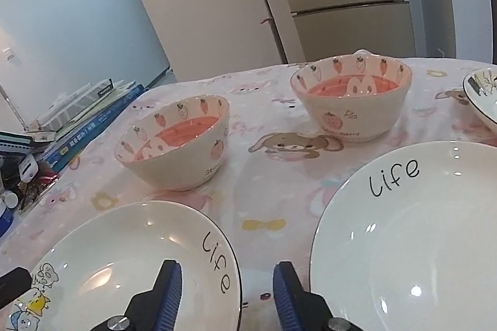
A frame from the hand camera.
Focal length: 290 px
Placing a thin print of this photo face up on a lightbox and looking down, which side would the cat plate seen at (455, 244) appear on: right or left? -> right
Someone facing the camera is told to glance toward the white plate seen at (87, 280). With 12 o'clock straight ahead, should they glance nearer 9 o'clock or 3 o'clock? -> 3 o'clock
